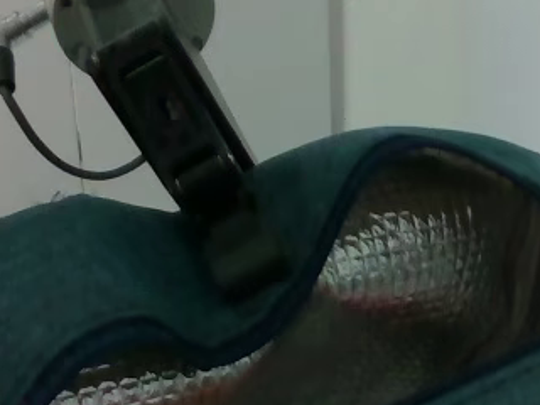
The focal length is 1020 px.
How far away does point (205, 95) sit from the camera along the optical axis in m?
0.38

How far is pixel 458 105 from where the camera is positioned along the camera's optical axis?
1088 mm

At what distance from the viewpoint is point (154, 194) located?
1564 millimetres

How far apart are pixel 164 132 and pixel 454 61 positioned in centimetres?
75.2

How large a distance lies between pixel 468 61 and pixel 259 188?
2.369 ft

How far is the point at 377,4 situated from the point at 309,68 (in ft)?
0.89

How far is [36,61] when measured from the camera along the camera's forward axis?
58.92 inches

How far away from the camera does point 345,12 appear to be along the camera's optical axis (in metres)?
1.43

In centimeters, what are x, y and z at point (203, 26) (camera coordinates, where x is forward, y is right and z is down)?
(44.4, -2.8, -7.5)

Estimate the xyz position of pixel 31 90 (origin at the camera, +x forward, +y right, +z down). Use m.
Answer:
(1.503, -0.338, -0.158)

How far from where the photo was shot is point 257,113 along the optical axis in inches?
60.98

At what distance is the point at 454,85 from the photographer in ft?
3.56

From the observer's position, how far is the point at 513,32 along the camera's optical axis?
0.94m

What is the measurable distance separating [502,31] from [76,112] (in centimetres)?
74.6

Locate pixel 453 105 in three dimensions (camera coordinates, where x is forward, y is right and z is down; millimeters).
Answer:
(1098, 197, -105)

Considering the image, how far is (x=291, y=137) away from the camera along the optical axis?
1563 mm
